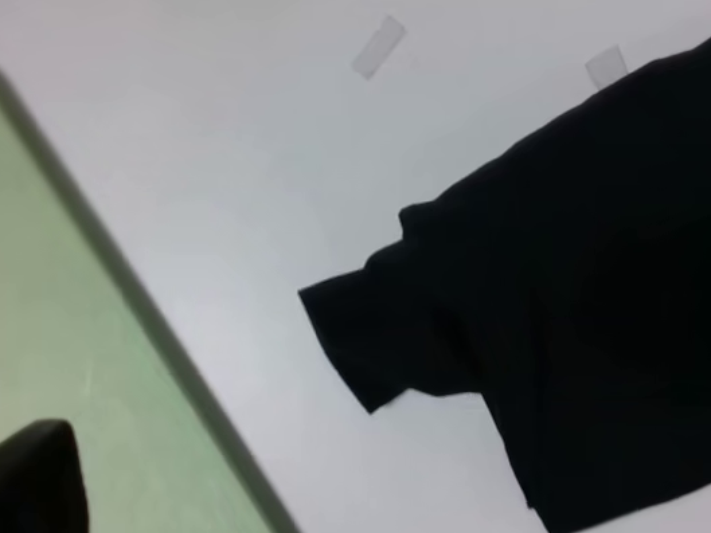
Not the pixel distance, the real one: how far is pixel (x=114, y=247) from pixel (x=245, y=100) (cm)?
approx 10.0 centimetres

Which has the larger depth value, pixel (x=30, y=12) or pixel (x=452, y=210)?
Pixel (x=30, y=12) lies farther out.

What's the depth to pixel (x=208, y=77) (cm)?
Pixel (x=208, y=77) sits about 41.5 centimetres away.

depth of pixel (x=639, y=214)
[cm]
It's about 36.1 centimetres away.

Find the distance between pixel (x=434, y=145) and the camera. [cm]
The camera is 39.5 centimetres from pixel (x=434, y=145).

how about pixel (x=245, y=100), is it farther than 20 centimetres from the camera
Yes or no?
yes

